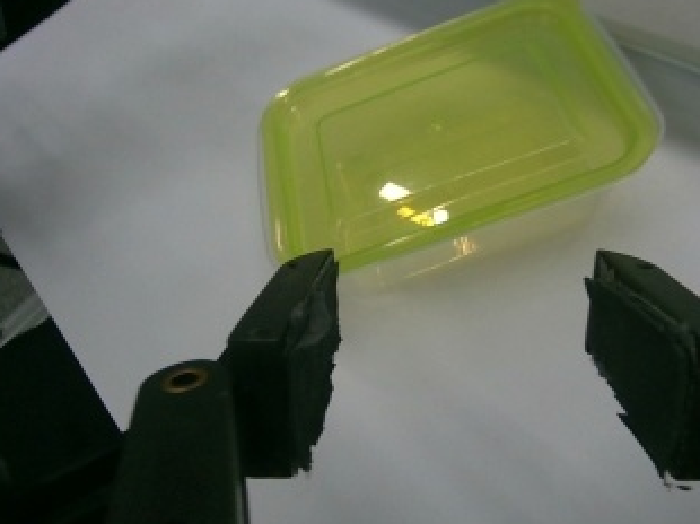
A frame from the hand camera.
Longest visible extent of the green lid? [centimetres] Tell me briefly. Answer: At its longest, the green lid measures roughly 15.7 cm.
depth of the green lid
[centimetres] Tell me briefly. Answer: The estimated depth of the green lid from the camera is 22.8 cm.
